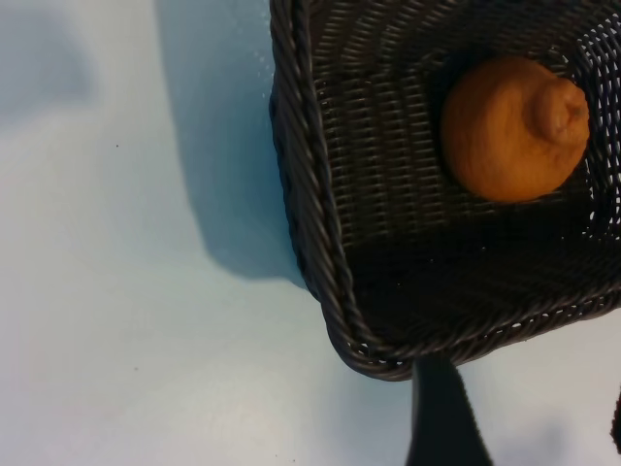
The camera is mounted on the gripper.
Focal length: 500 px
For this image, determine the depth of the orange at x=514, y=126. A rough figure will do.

7 inches

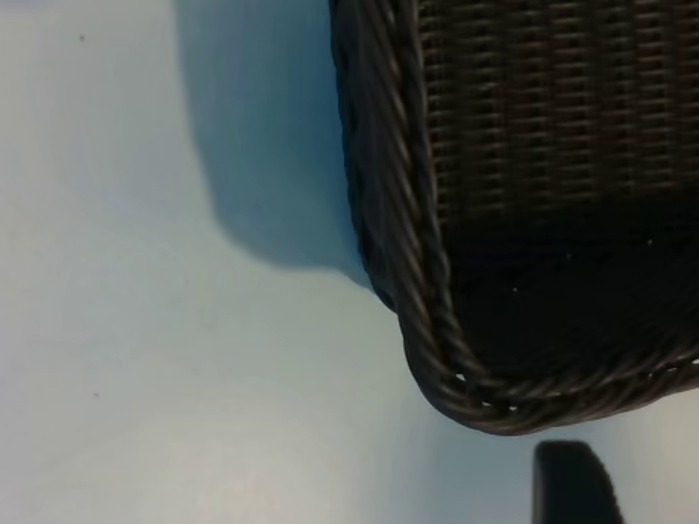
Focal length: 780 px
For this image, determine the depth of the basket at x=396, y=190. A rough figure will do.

6 inches

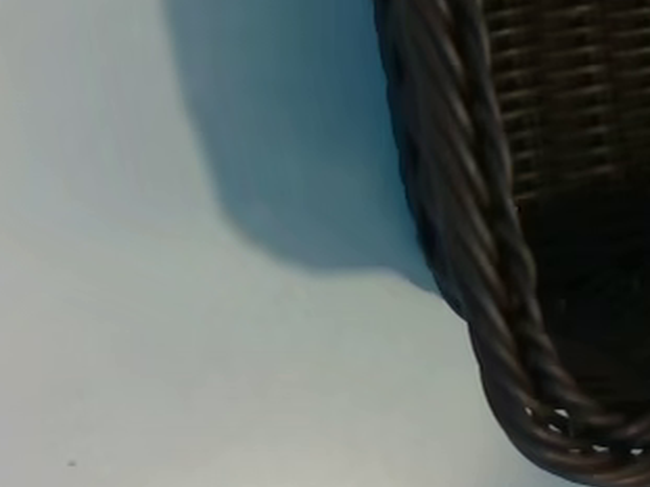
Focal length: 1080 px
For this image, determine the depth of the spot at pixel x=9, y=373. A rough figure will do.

7 inches

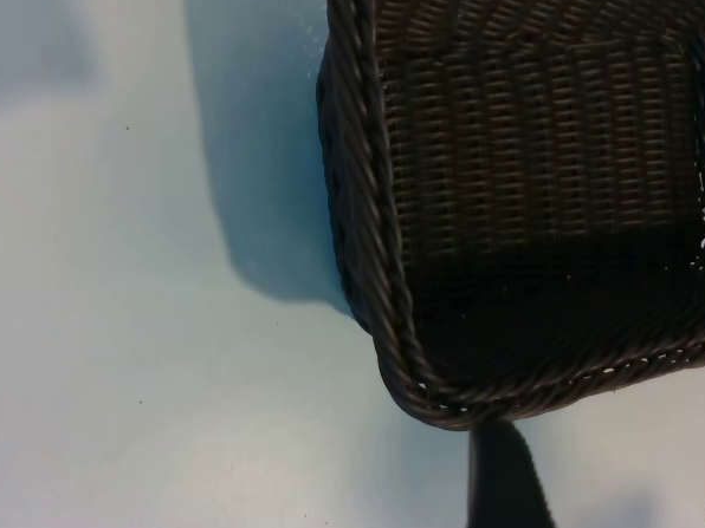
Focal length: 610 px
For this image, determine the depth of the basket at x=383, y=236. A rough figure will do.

6 inches

